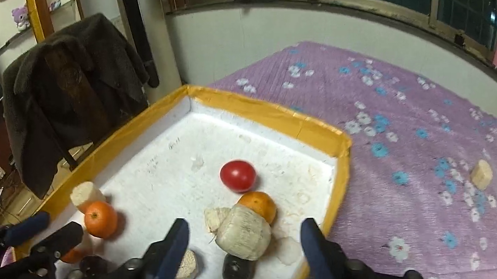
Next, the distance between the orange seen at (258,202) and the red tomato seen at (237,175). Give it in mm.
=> 34 millimeters.
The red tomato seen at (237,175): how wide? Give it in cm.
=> 3.1 centimeters.
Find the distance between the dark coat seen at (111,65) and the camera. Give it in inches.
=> 26.7 inches.
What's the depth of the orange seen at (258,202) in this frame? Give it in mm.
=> 160 millimeters.
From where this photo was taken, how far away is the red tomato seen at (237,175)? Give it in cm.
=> 18.2 centimeters.
